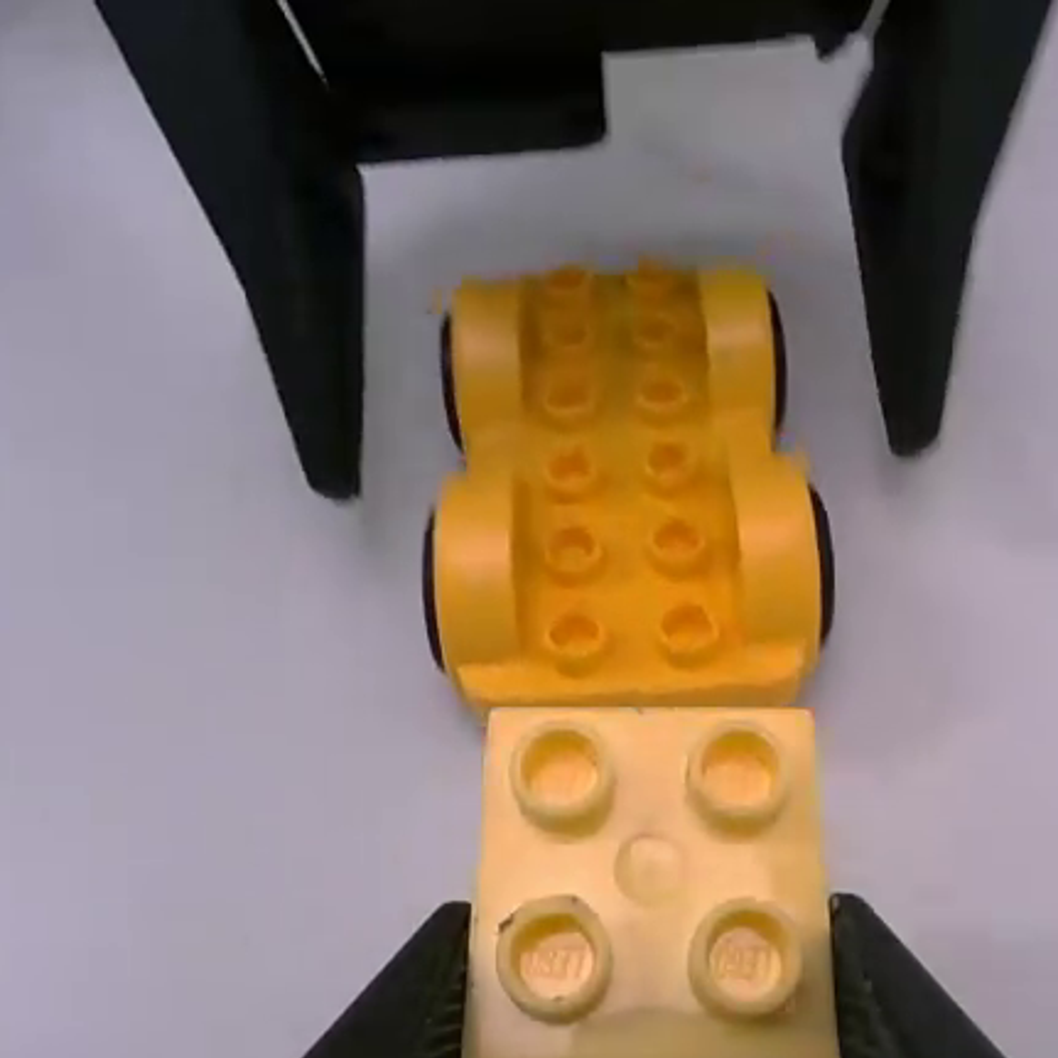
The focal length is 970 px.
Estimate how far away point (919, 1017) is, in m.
0.068
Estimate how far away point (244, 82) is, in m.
0.129
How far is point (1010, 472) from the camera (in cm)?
18.3
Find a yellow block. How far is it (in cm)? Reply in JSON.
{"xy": [651, 983], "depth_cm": 8.1}
